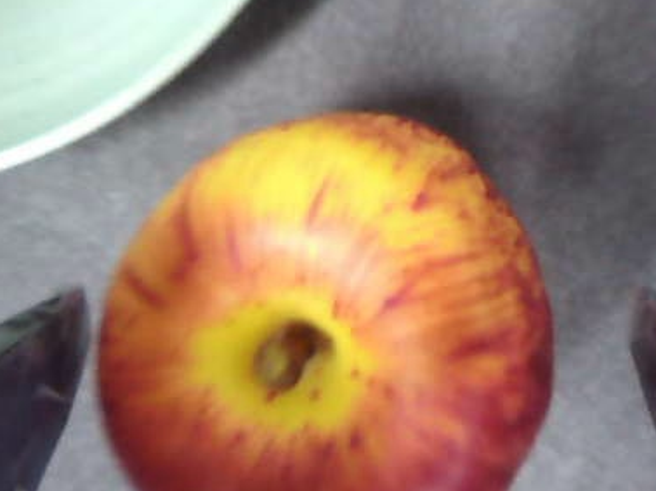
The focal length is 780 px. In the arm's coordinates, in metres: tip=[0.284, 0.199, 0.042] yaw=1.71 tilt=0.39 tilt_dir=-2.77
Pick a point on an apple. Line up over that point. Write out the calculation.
Apple: pixel (325, 335)
Spot straight below the gripper: (363, 310)
Error right in the picture ≈ -0.004 m
Error up in the picture ≈ 0.000 m
Picture right, in the arm's axes = (cos(yaw), sin(yaw)) = (cos(1.71), sin(1.71)) = (-0.139, 0.990)
Picture up, in the arm's axes = (-sin(yaw), cos(yaw)) = (-0.990, -0.139)
Move = error right * picture right + error up * picture up = -0.004 * (-0.139, 0.990) + 0.000 * (-0.990, -0.139) = (0.001, -0.004) m
Target = tip + move = (0.284, 0.199) + (0.001, -0.004) = (0.285, 0.195) m
Distance to move = sqrt(0.001^2 + (-0.004)^2) = 0.004 m
Already lined up (within 0.02 m)? 0.004 < 0.02, so yes
